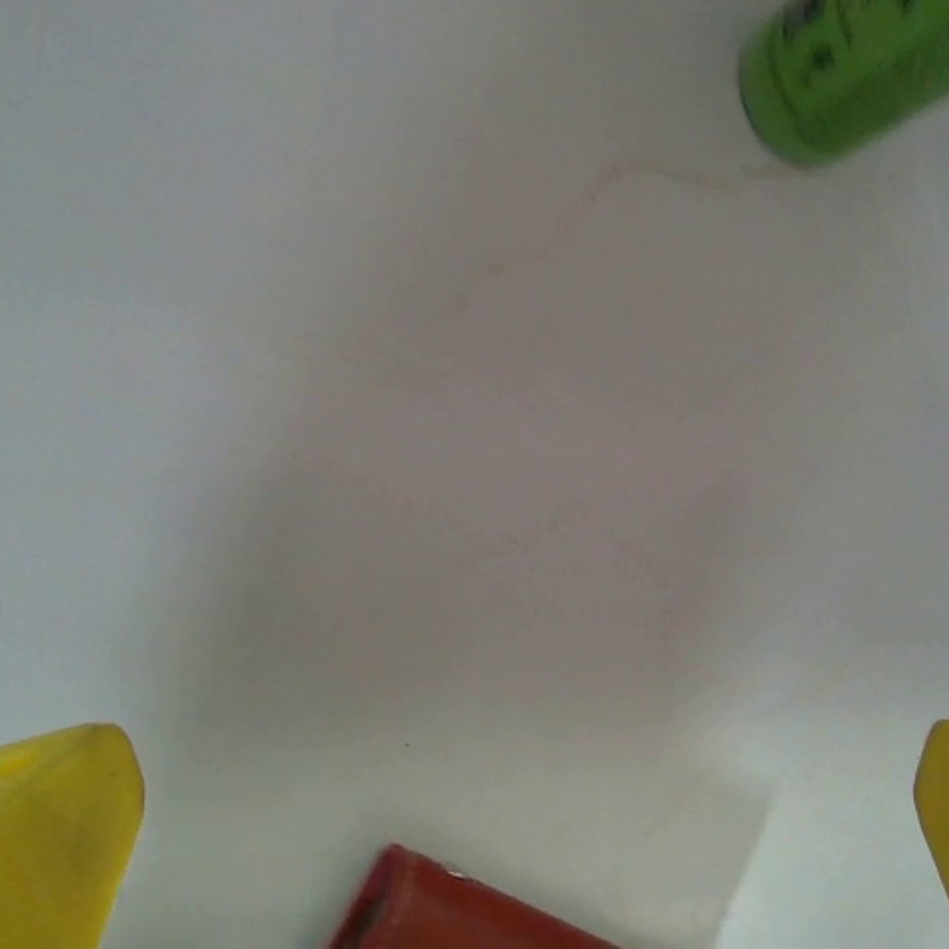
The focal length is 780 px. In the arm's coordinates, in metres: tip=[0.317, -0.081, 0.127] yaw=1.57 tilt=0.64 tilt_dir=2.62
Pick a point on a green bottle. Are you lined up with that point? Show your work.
Green bottle: pixel (835, 70)
Where the gripper would land if lowered straight down: (375, 655)
Gap right in the image ~ 0.117 m
Gap up in the image ~ 0.154 m
Image right, in the arm's axes = (cos(yaw), sin(yaw)) = (cos(1.57), sin(1.57)) = (0.001, 1.000)
Image up, in the arm's axes = (-sin(yaw), cos(yaw)) = (-1.000, 0.001)
Move = gap right * image right + gap up * image up = 0.117 * (0.001, 1.000) + 0.154 * (-1.000, 0.001) = (-0.154, 0.117) m
Goal = tip + move = (0.317, -0.081) + (-0.154, 0.117) = (0.163, 0.036) m
Length of the move = sqrt((-0.154)**2 + 0.117**2) = 0.193 m
Lined up (within 0.02 m)? 0.193 >= 0.02, so no
